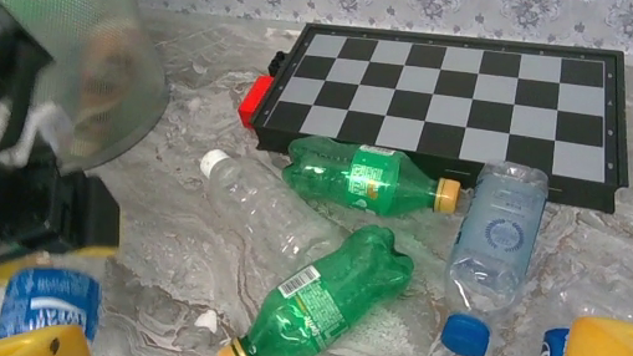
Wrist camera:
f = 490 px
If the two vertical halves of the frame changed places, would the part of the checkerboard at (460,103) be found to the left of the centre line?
yes
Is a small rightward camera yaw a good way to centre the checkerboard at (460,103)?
yes
